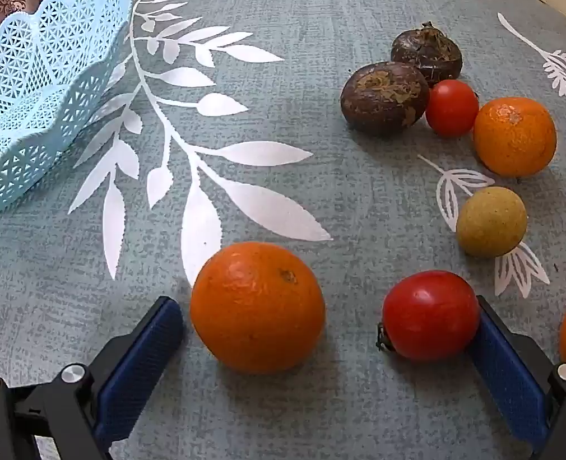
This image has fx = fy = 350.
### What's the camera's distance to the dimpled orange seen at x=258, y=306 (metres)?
0.086

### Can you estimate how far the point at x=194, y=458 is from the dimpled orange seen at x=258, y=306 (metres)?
0.058

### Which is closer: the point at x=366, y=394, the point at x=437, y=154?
point at x=366, y=394

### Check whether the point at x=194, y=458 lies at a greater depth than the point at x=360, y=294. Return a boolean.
false

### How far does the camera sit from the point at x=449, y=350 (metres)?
0.086

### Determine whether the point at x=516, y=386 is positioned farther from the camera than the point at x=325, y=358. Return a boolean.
false

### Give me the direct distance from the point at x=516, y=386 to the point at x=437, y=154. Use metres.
0.108

